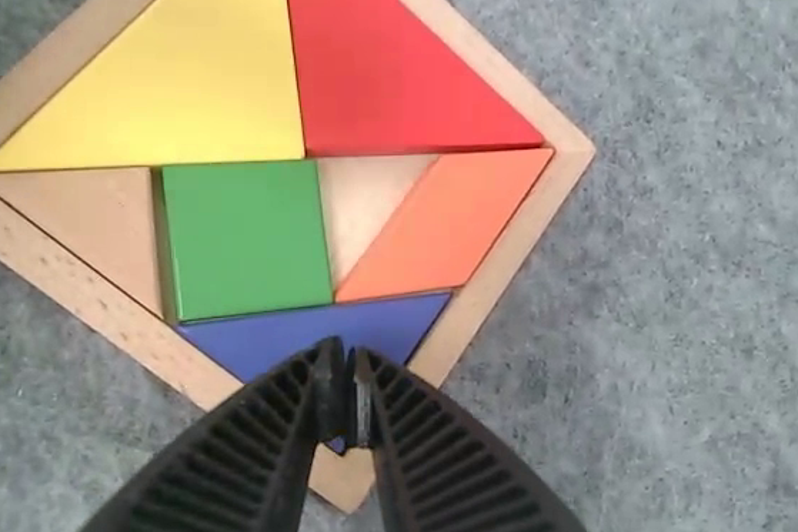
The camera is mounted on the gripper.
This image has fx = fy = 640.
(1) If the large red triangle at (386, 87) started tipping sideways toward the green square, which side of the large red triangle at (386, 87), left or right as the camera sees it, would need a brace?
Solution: left
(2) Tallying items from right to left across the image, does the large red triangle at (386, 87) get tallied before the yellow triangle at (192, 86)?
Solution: yes
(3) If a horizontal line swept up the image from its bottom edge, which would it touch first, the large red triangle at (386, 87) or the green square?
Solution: the green square
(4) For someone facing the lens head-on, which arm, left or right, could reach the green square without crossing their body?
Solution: right
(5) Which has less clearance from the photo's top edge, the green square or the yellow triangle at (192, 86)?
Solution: the yellow triangle
